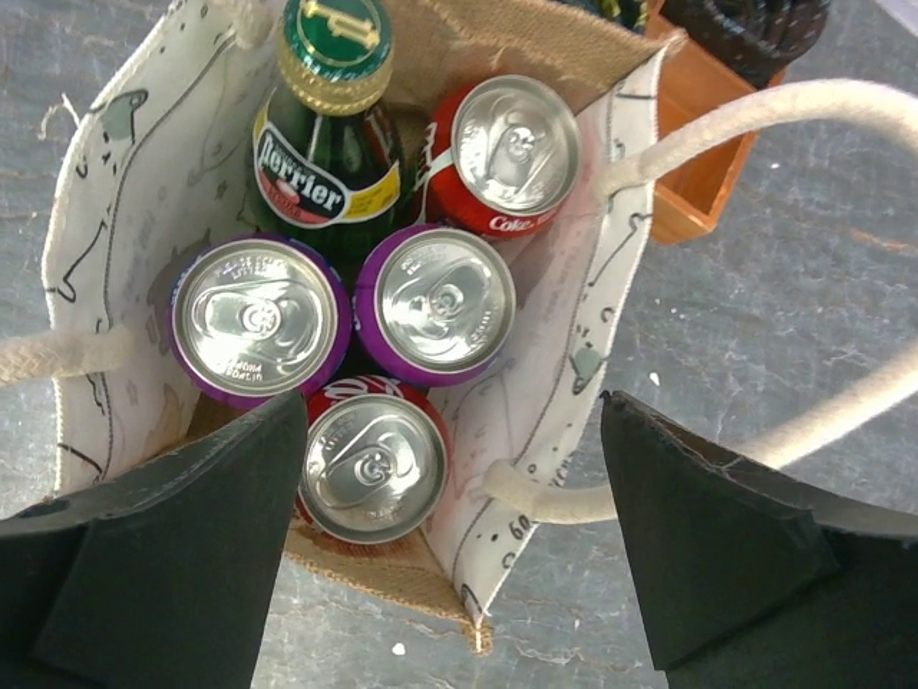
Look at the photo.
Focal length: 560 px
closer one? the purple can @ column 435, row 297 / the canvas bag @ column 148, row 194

canvas bag

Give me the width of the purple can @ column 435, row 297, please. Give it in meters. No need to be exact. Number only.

0.06

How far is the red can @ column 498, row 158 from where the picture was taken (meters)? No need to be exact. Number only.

0.21

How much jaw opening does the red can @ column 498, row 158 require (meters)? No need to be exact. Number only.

0.06

